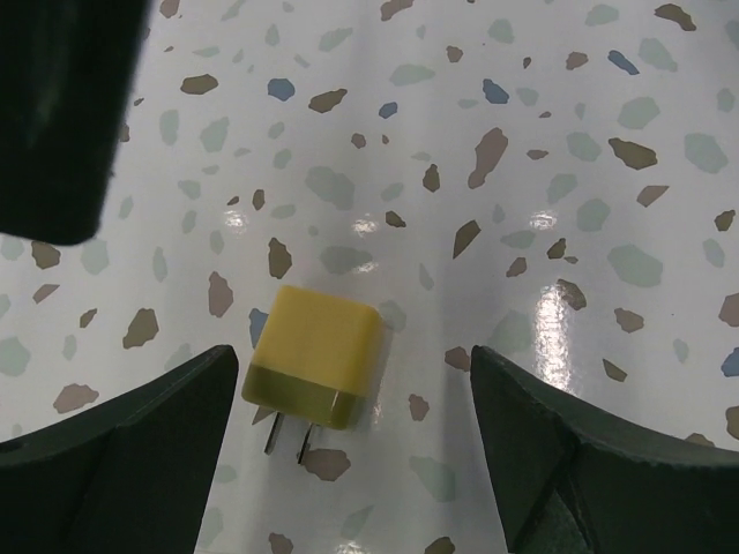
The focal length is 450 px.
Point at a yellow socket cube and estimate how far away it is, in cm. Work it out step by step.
Position in the image: (314, 360)
Endpoints: (297, 416), (334, 297)
Size in the image = sqrt((334 - 297)**2 + (416 - 297)**2) = 125 px
Physical size ~ 4.3 cm
Distance from the camera = focal length * physical size / size in the image = 450 * 4.3 / 125 = 15.5 cm
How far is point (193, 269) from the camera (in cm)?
20.4
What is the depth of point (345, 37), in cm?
22.7
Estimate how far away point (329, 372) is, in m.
0.15
